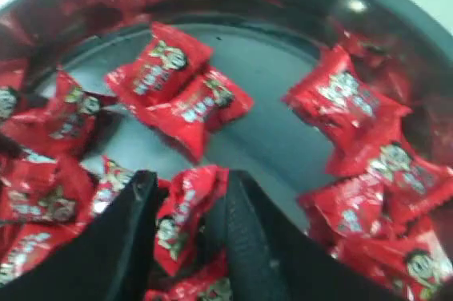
In the end effector frame, the vertical misalignment between the approach axis and the red candy at pixel (211, 101) is 1.5 centimetres up.
Depth aside, aligning with the pinched candy at pixel (330, 98) needs a move of 5.7 centimetres right and 1.3 centimetres up.
Relative to the jaws, the side-to-side position of the red candy at pixel (211, 101) is 0.7 centimetres right.
Projected onto the approach axis, the distance from the fingertips to the red candy at pixel (211, 101) comes to 4.4 centimetres.
